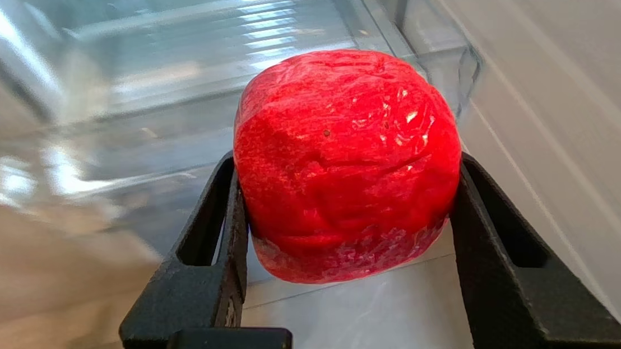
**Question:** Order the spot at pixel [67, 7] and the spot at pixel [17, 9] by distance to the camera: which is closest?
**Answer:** the spot at pixel [17, 9]

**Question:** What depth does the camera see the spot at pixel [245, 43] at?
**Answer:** about 58.3 cm

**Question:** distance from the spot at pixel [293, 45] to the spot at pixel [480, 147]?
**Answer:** about 32.3 cm

